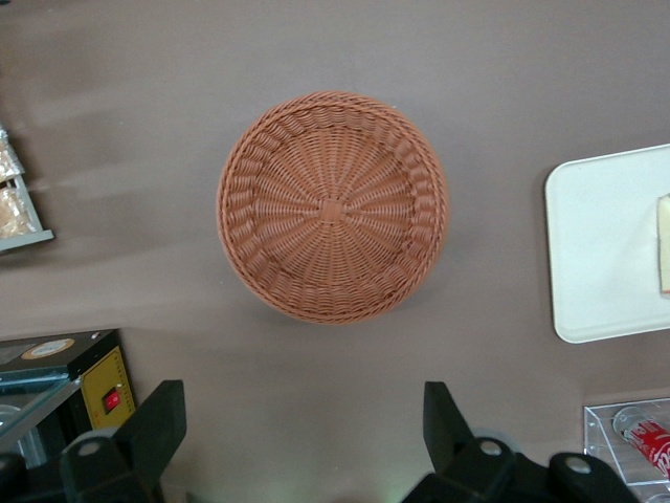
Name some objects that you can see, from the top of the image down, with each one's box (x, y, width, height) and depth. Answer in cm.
- brown wicker basket: [217, 92, 232, 232], 55.3 cm
- gray display rack: [0, 125, 54, 128], 53.3 cm
- white rectangular tray: [545, 145, 125, 198], 56.8 cm
- clear plastic food package: [0, 187, 36, 52], 53.3 cm
- black and yellow machine: [0, 330, 135, 137], 47.6 cm
- red soda can: [612, 407, 58, 71], 60.2 cm

